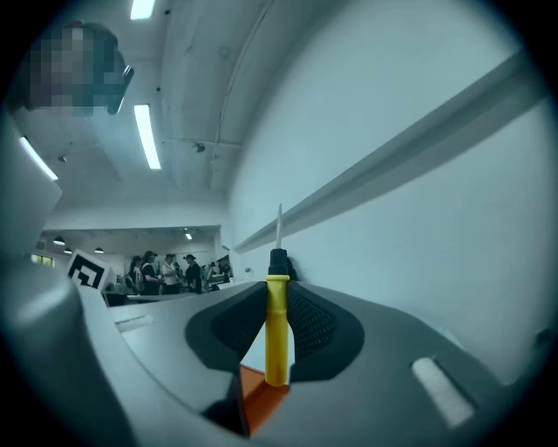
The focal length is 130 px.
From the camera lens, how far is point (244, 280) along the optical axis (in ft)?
8.839

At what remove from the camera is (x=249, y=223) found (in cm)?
194.1

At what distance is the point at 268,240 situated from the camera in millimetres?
1735

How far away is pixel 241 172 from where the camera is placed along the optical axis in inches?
90.81

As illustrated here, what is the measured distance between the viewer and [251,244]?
2.278 metres

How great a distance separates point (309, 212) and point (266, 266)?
3.746ft

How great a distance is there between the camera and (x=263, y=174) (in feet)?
5.006

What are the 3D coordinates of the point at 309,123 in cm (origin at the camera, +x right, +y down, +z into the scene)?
(22.4, -73.7, 86.1)

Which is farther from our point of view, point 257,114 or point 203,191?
point 203,191

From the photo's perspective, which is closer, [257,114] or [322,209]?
[322,209]

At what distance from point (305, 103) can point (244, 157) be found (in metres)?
1.538

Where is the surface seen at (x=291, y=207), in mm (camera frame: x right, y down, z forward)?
(100, -109, 1096)

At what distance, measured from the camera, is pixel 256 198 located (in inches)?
67.27

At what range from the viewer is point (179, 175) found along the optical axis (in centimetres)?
248.3

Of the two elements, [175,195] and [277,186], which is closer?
[277,186]

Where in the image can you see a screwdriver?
[275,336]

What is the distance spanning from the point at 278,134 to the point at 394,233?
132.3 centimetres

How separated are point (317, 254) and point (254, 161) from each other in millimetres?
1516
